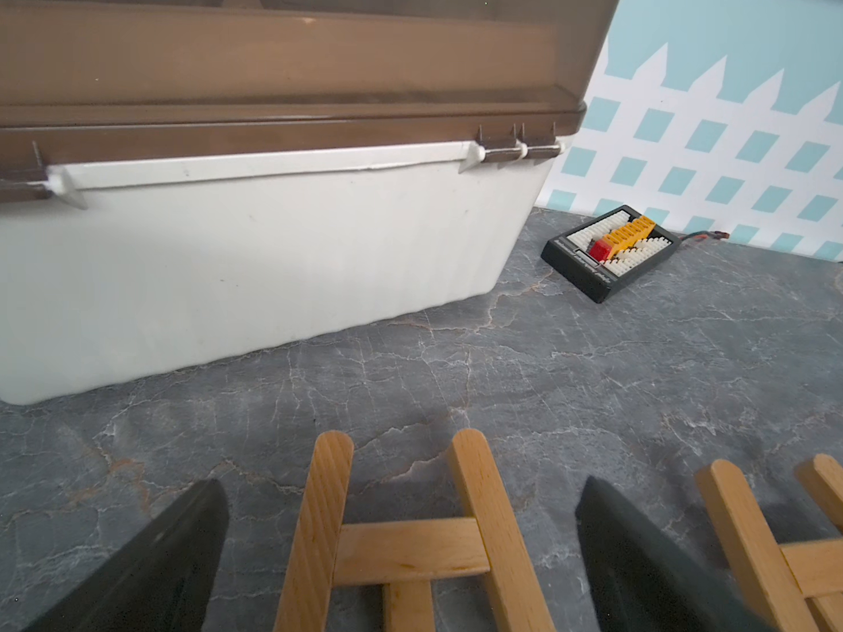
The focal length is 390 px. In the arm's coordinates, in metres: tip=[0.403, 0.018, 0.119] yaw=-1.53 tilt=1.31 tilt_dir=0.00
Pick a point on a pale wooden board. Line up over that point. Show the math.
Pale wooden board: at (399, 550)
Going straight down, the gripper lands at: (365, 589)
Offset right in the picture ≈ 0.013 m
Offset up in the picture ≈ 0.012 m
Picture right, in the arm's axes = (cos(yaw), sin(yaw)) = (cos(-1.53), sin(-1.53)) = (0.041, -0.999)
Picture up, in the arm's axes = (-sin(yaw), cos(yaw)) = (0.999, 0.041)
Move = offset right * picture right + offset up * picture up = 0.013 * (0.041, -0.999) + 0.012 * (0.999, 0.041) = (0.013, -0.012) m
Target = tip + move = (0.403, 0.018) + (0.013, -0.012) = (0.416, 0.006) m
Length of the move = sqrt(0.013^2 + (-0.012)^2) = 0.018 m
Lined up before moving (within 0.02 m)? 0.018 < 0.02, so yes
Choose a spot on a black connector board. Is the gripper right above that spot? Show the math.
Black connector board: at (594, 275)
Going straight down, the gripper lands at: (365, 589)
Offset right in the picture ≈ 0.180 m
Offset up in the picture ≈ 0.208 m
Picture right, in the arm's axes = (cos(yaw), sin(yaw)) = (cos(-1.53), sin(-1.53)) = (0.041, -0.999)
Picture up, in the arm's axes = (-sin(yaw), cos(yaw)) = (0.999, 0.041)
Move = offset right * picture right + offset up * picture up = 0.180 * (0.041, -0.999) + 0.208 * (0.999, 0.041) = (0.215, -0.171) m
Target = tip + move = (0.403, 0.018) + (0.215, -0.171) = (0.618, -0.153) m
Length of the move = sqrt(0.215^2 + (-0.171)^2) = 0.275 m
Lined up (within 0.02 m)? 0.275 >= 0.02, so no
